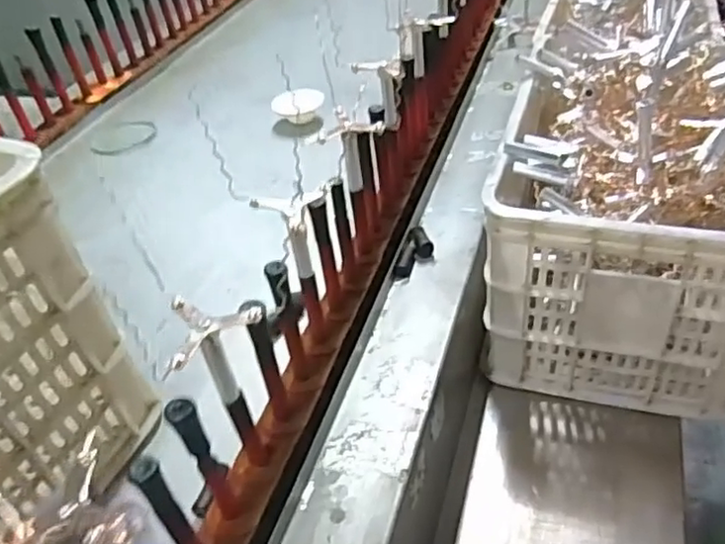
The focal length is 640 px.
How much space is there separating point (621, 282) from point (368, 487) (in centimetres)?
37.7

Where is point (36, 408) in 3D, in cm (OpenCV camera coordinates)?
(-26.1, 11.2, 54.4)

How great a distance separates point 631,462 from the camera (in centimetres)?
75.7

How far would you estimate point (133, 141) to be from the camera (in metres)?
1.215

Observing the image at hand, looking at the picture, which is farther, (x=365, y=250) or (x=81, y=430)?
(x=365, y=250)

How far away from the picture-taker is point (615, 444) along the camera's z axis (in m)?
0.780

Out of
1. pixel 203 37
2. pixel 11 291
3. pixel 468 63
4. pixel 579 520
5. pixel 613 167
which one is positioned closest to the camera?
pixel 11 291

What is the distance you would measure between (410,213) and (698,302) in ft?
1.264

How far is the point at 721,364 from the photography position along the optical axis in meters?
0.727

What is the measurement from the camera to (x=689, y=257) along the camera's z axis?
0.647 metres

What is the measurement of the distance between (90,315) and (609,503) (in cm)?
58.4

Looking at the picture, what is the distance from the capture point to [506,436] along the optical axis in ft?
2.667

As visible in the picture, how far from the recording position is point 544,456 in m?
0.779

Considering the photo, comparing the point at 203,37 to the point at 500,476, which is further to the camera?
the point at 203,37

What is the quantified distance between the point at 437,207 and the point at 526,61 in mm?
257

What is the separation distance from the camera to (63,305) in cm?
54.5

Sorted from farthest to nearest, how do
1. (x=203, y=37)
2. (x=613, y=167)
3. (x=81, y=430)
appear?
(x=203, y=37)
(x=613, y=167)
(x=81, y=430)

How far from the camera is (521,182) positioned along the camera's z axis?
2.956 ft

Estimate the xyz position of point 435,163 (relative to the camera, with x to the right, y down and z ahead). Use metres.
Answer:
(0.116, -0.166, 1.000)

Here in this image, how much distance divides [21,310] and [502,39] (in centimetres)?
111.6

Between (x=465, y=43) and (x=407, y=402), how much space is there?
0.853 m

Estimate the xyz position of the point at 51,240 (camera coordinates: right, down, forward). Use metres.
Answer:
(-0.238, -0.023, 0.529)

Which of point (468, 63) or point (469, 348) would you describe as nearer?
point (469, 348)
